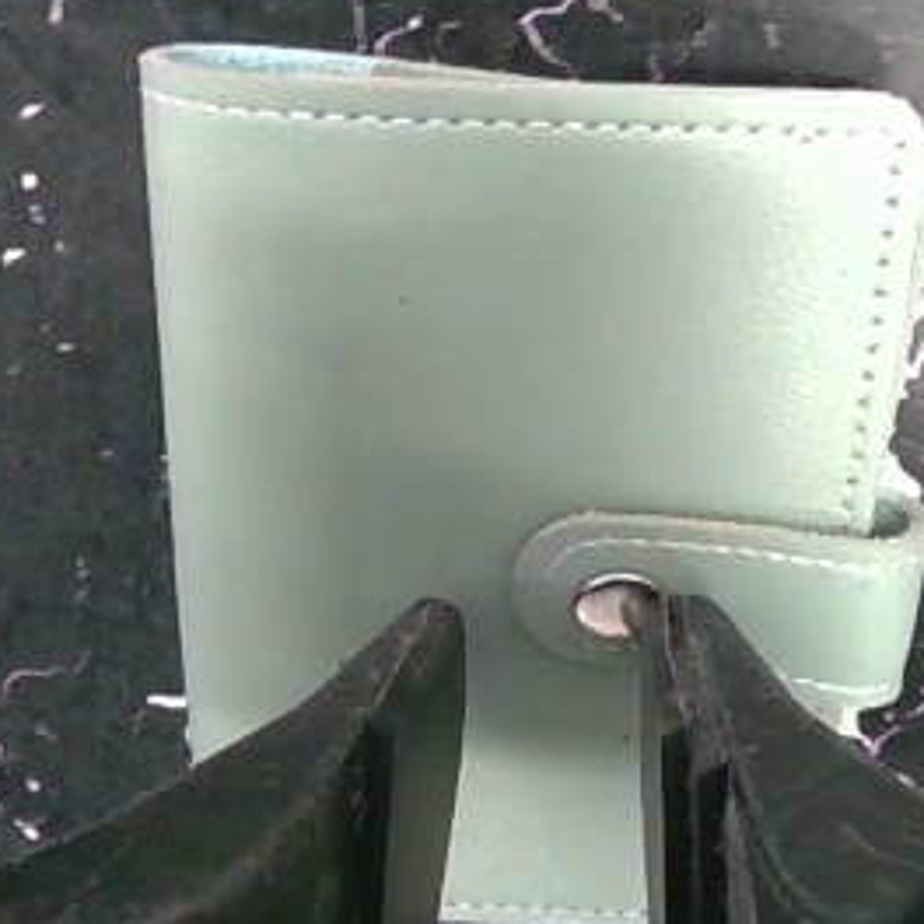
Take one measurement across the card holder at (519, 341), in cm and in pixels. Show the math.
Actual size ≈ 7.9 cm
Edges: (171, 476), (916, 505)
Size in the image = √((916 - 171)² + (505 - 476)²) = 746 px
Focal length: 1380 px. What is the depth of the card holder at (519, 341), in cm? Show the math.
Depth = focal length · actual size / size in the image = 1380 · 7.9 / 746 = 14.6 cm
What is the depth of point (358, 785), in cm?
9.6
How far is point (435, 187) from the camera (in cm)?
12.9
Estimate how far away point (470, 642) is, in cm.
15.0
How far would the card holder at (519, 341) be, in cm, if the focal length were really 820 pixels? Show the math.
Depth = focal length · actual size / size in the image = 820 · 7.9 / 746 = 8.7 cm
